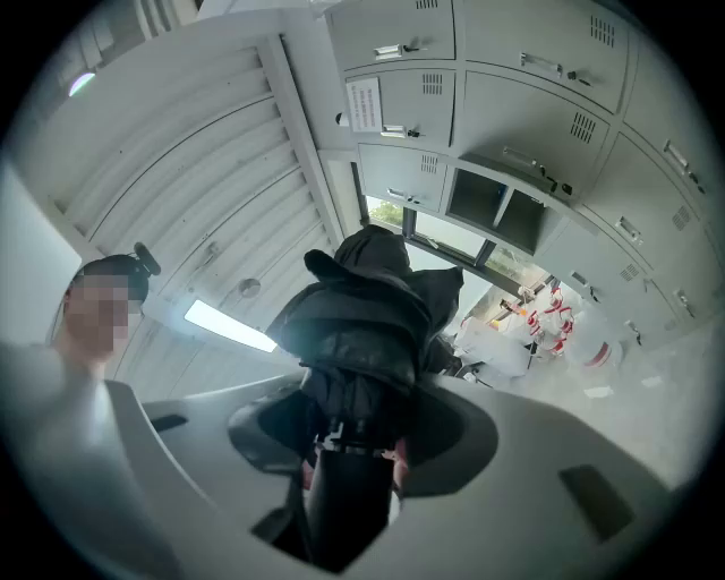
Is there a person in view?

Yes, a person with a blurred face is on the left side.

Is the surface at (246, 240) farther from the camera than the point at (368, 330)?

yes

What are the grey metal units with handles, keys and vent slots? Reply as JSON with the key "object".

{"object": "lockers"}

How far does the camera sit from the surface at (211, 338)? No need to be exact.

1.4m.

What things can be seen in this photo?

In view are grey lockers, a black fabric item, a window, a lit ceiling light, a person and some red and white items.

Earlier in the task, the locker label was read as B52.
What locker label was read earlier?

B52

